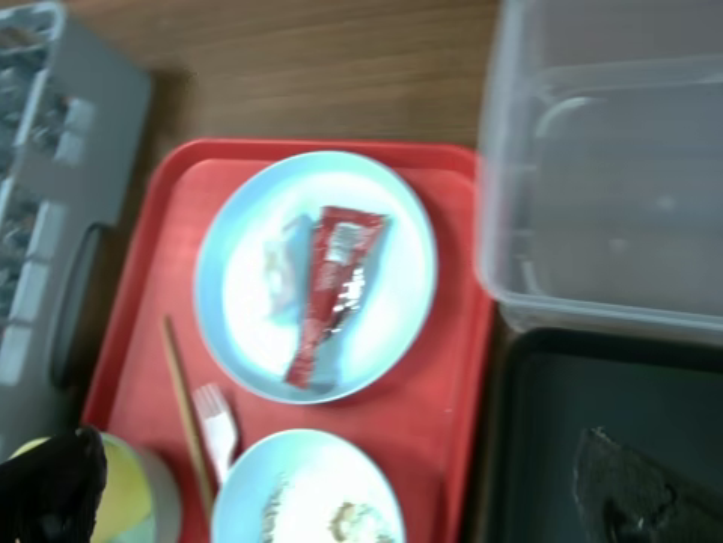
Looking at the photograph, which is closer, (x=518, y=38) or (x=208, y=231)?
(x=518, y=38)

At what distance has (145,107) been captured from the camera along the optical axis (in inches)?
18.27

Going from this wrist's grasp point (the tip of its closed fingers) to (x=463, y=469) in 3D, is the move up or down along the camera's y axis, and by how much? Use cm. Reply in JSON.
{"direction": "down", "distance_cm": 8.4}

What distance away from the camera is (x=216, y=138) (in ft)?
1.43

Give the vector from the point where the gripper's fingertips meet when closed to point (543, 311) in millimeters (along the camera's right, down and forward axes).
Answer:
(88, -16, 135)

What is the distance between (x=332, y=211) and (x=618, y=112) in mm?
205

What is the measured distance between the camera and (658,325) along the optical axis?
223 millimetres

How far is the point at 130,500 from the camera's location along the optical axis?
309 millimetres

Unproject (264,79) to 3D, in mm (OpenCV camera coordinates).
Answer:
(-88, -173, 435)

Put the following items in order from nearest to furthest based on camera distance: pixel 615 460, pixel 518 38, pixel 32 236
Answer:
pixel 615 460 < pixel 518 38 < pixel 32 236

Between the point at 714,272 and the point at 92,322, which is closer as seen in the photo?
the point at 714,272

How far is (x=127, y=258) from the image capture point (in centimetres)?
43.0

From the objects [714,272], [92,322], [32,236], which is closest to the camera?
[714,272]

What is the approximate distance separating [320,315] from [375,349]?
45mm

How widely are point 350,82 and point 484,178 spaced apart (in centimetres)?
20.8

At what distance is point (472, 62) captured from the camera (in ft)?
1.24

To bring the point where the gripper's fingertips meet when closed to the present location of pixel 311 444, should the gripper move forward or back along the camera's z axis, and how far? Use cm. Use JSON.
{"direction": "forward", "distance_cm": 21.0}

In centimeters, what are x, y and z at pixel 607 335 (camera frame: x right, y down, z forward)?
(13.6, 3.6, 27.7)

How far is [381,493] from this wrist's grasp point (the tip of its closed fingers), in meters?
0.22

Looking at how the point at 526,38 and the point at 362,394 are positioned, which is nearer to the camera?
the point at 526,38

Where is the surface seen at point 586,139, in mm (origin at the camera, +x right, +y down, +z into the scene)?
(150, -88, 332)

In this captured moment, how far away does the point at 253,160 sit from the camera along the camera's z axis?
1.354 ft

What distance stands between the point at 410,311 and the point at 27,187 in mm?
308

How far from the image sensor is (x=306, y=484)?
31.7 cm

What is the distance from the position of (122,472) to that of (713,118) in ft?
1.44

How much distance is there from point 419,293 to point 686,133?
0.20m

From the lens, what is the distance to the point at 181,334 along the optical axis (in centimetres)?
39.3
